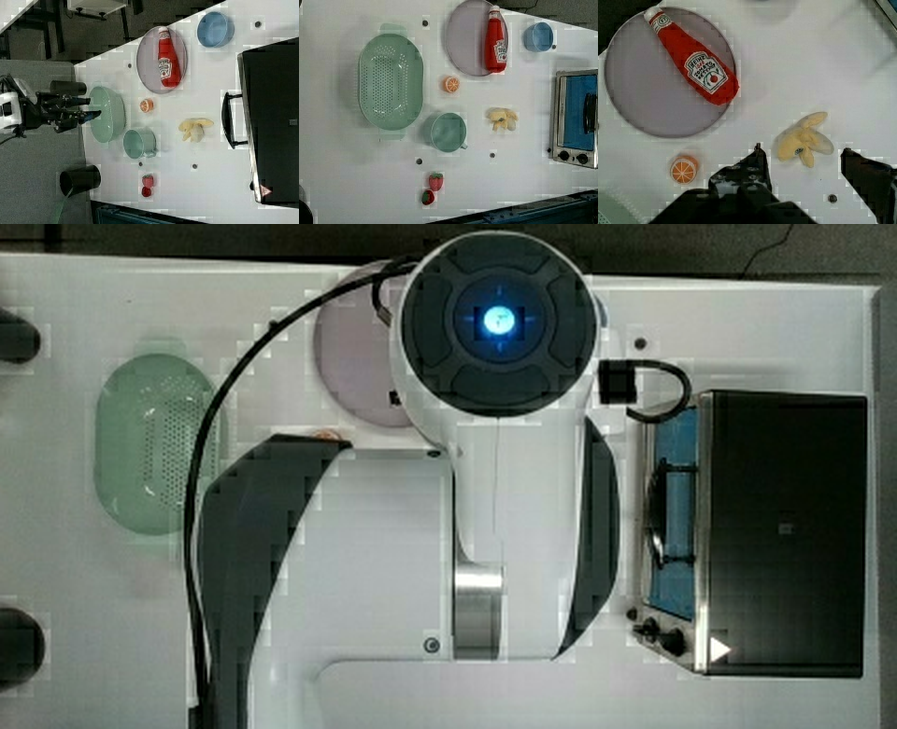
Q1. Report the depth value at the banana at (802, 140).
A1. Approximately 567mm.

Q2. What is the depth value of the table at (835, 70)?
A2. Approximately 574mm.

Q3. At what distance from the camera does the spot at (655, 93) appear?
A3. Approximately 564mm.

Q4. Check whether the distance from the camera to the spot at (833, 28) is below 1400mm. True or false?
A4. True.

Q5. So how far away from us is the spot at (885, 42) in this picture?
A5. Approximately 573mm.

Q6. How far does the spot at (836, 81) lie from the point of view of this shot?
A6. Approximately 575mm.

